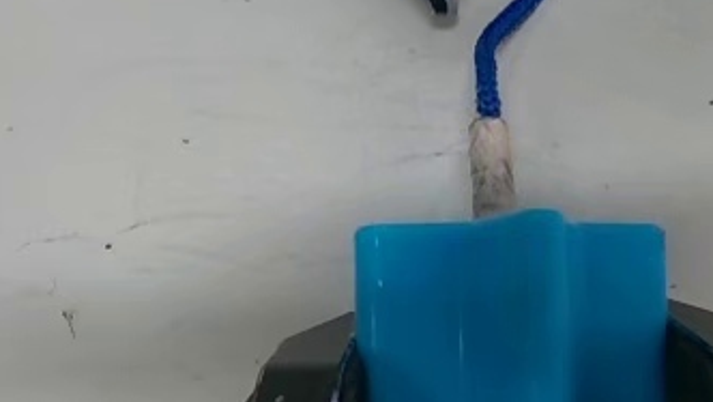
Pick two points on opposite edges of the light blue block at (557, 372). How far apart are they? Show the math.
True size ≈ 2.9 cm
Endpoints: (368, 374), (662, 371)
Apparent size = sqrt((662 - 368)^2 + (374 - 371)^2) = 294 px
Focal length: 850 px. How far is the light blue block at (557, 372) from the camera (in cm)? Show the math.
Depth = focal length * true size / apparent size = 850 * 2.9 / 294 = 8.4 cm
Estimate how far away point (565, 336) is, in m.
0.08
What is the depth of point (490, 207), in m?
0.10
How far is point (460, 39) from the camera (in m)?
0.11
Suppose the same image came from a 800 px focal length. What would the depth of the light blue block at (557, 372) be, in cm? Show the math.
Depth = focal length * true size / apparent size = 800 * 2.9 / 294 = 7.9 cm
